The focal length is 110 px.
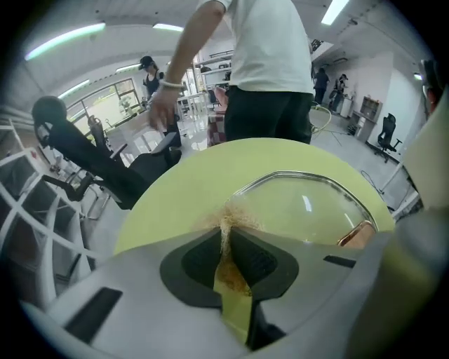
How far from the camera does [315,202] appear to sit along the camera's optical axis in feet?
0.490

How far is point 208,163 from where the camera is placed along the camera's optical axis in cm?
24.4

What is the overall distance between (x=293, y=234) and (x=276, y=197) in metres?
0.063

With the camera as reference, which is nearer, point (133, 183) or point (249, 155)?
point (249, 155)

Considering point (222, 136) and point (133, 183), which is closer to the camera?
point (133, 183)

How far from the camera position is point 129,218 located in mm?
151

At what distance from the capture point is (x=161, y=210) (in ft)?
0.539

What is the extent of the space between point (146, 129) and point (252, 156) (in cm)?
163.5

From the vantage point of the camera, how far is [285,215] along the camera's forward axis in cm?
14.4

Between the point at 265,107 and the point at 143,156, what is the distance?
109.5 cm

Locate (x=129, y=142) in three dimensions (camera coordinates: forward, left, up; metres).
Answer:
(1.001, 1.167, 0.417)

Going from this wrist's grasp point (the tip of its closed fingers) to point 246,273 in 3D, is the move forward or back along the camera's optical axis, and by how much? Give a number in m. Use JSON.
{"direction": "back", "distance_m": 0.033}

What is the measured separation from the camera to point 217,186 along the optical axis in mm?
193

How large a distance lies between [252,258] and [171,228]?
125 mm

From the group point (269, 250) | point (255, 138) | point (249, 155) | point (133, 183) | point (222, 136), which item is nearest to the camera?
point (269, 250)

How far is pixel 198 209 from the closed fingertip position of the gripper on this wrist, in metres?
0.074

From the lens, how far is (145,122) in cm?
115.7

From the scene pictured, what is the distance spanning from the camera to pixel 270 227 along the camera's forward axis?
135mm

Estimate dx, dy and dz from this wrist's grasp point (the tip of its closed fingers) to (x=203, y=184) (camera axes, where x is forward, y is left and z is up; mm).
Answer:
(89, 49, 40)

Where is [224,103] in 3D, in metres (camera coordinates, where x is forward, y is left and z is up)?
(1.326, 0.018, 1.026)

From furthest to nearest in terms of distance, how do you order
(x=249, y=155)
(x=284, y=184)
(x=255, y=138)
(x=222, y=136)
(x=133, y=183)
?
(x=222, y=136) → (x=133, y=183) → (x=255, y=138) → (x=249, y=155) → (x=284, y=184)

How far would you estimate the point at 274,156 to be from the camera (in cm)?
24.1

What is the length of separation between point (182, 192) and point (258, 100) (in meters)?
0.387

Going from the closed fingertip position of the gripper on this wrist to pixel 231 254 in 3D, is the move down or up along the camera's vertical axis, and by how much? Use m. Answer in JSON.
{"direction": "down", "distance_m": 0.028}

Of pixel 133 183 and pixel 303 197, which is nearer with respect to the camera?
pixel 303 197

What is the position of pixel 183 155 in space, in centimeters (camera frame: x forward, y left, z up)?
(171.5, 71.1, 36.7)

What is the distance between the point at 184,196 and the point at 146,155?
1.006 meters
